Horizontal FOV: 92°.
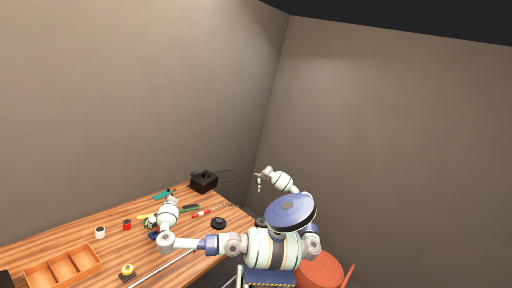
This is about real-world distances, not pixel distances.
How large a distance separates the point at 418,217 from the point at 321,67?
1.619 metres

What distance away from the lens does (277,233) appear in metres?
1.326

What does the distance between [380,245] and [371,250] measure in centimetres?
11.3

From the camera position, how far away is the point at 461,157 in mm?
1923

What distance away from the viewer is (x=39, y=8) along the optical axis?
1.102 meters

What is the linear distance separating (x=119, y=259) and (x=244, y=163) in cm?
173.8

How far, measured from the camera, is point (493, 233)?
6.195 ft

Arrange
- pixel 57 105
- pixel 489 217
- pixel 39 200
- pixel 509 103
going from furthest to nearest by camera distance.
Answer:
pixel 489 217
pixel 509 103
pixel 39 200
pixel 57 105

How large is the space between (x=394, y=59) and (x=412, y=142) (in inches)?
28.01

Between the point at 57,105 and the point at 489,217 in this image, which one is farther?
the point at 489,217

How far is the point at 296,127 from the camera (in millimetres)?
2736

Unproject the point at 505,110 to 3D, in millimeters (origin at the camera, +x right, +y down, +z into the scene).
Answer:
(1736, -233, 1733)

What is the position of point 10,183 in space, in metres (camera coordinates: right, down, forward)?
(-1.247, 0.201, 1.265)

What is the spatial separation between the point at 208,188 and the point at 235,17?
4.711 ft

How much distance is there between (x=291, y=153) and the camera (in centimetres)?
283.2

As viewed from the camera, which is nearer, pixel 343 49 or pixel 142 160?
pixel 142 160

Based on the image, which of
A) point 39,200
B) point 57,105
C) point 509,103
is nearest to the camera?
point 57,105

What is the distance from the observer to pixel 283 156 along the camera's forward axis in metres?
2.905

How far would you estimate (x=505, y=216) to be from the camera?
6.005ft

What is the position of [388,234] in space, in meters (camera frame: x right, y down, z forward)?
(1.250, 0.854, 2.350)

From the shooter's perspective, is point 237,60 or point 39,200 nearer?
point 39,200

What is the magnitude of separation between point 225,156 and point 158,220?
127.3cm

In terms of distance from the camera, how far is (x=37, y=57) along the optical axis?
1.160 metres
